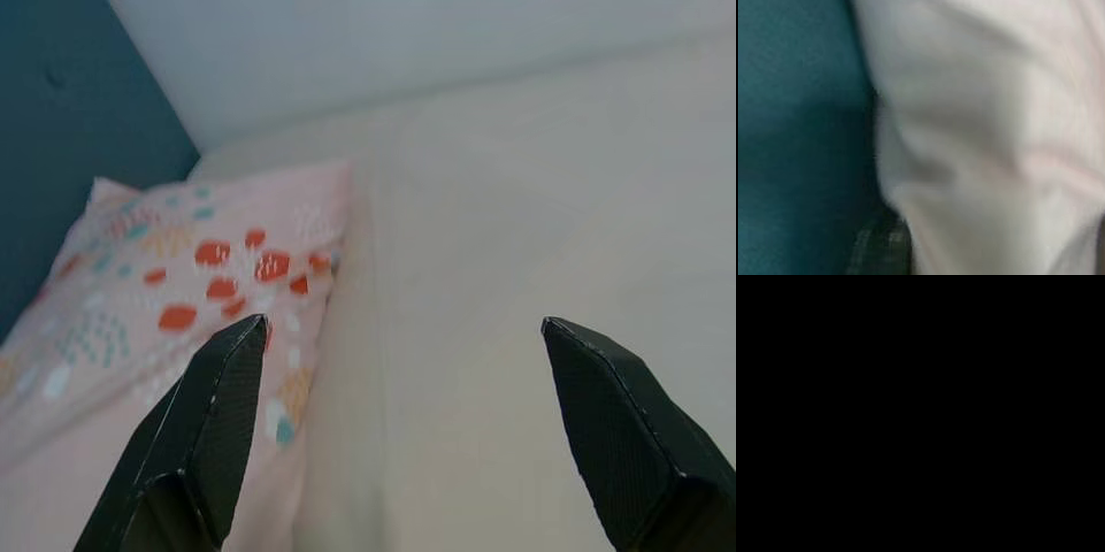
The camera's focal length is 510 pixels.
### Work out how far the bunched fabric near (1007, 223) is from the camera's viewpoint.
8.2 cm.

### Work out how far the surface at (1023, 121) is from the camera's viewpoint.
8.2 cm.

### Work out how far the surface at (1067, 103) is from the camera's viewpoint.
8.5 cm.

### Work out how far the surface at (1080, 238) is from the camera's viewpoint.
8.6 cm.

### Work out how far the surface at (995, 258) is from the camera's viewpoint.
8.3 cm.

